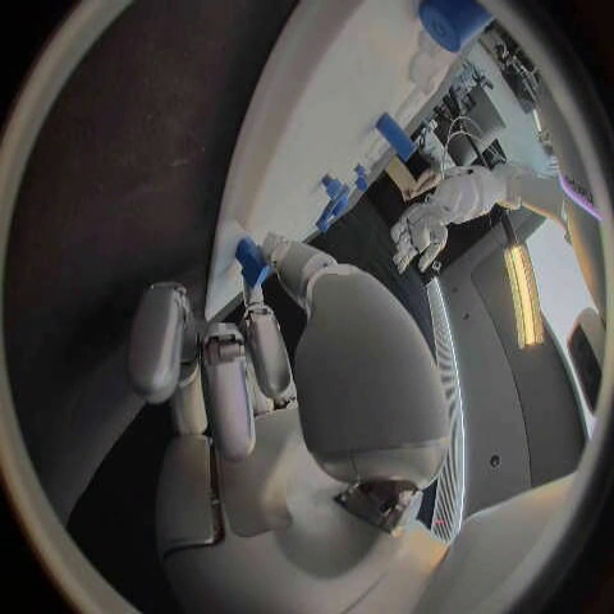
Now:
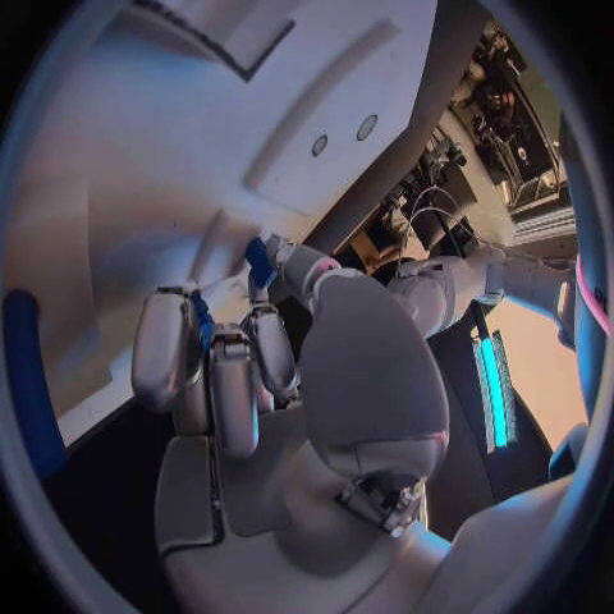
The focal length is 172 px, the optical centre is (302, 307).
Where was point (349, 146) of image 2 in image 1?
[421, 99]
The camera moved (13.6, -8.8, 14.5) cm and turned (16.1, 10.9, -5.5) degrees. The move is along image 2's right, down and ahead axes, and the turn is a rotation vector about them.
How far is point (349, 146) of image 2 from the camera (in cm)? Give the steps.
Match in image 1: (421, 99)
Lens distortion: too large to triangulate
Depth ≈ 11.4 cm
